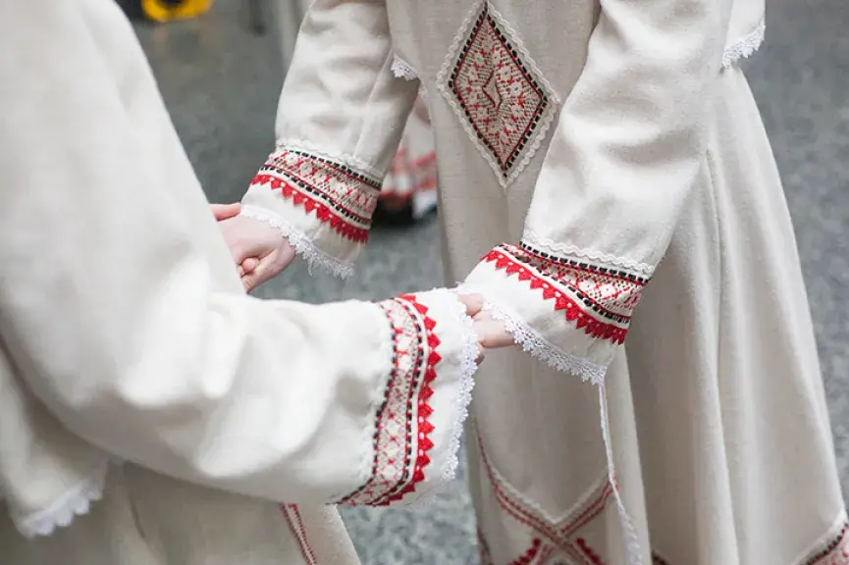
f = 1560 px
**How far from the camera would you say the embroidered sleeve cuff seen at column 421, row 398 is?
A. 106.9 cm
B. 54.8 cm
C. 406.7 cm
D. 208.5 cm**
A

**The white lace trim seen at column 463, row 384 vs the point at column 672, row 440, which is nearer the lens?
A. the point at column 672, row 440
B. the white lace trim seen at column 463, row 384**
B

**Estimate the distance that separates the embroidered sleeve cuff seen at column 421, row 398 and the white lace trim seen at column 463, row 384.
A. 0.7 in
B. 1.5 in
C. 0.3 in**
B

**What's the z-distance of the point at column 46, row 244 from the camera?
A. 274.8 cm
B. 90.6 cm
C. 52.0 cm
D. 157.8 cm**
B

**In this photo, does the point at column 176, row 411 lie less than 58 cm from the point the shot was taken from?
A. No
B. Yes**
A

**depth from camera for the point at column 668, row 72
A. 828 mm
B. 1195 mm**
B

